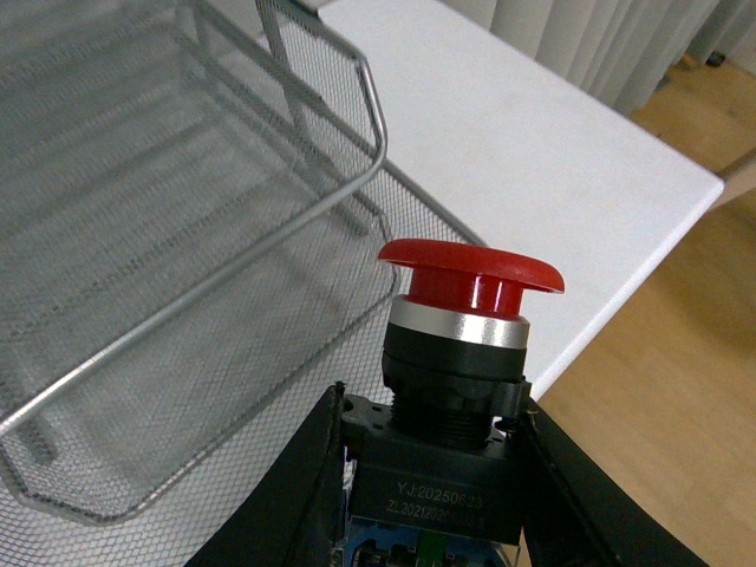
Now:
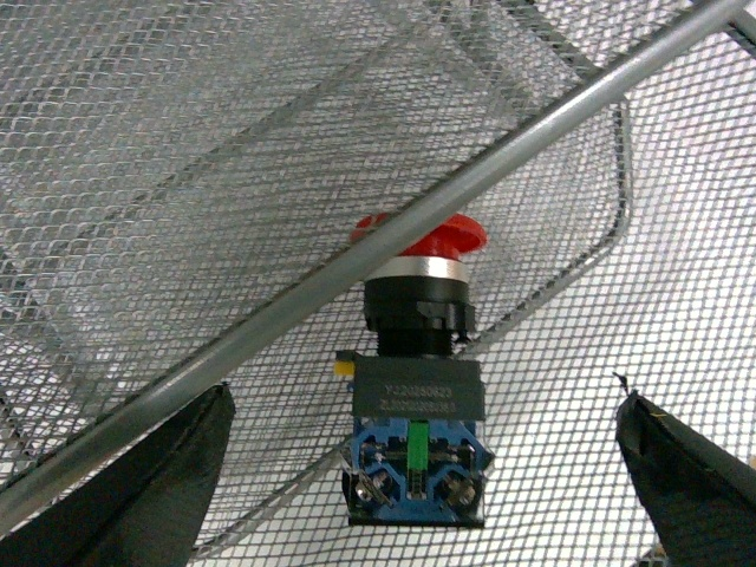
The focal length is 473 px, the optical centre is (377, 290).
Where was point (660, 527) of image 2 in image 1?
on the gripper
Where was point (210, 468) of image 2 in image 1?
on the gripper
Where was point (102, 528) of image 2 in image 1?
on the gripper
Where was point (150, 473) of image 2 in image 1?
on the gripper
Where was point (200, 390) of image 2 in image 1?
on the gripper
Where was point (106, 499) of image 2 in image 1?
on the gripper
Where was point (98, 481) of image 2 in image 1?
on the gripper
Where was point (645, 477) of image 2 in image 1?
on the gripper
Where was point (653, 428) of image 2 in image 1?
on the gripper
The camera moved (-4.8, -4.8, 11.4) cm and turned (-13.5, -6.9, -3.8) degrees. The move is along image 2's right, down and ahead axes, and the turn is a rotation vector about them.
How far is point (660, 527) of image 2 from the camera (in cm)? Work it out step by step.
Same point in image 1: it moves with the camera, so can't triangulate
Estimated depth ≈ 8.8 cm
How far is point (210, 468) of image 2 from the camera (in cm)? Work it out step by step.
Same point in image 1: it moves with the camera, so can't triangulate
Estimated depth ≈ 8.8 cm
